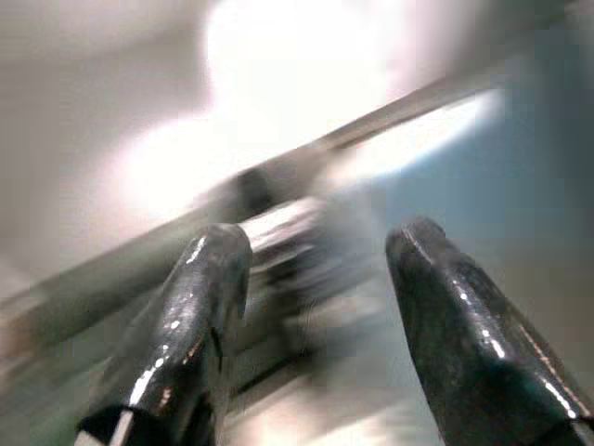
If I drew a straight line from the spot at (410, 282) to the spot at (432, 333), how long would it be? [cm] Format: JSON
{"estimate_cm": 1.4}
If I drew a straight line from the spot at (184, 270) to the spot at (467, 303), how long would it be? [cm] Format: JSON
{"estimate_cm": 5.2}
If I drew a straight line from the spot at (201, 264) to the spot at (203, 283), how long would it be? [cm] Format: JSON
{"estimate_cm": 0.6}
Please report the distance between the lens and the spot at (432, 333). [cm] Format: JSON
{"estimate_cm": 6.9}
please estimate depth for the spot at (184, 270)
[cm] Format: JSON
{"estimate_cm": 7.2}
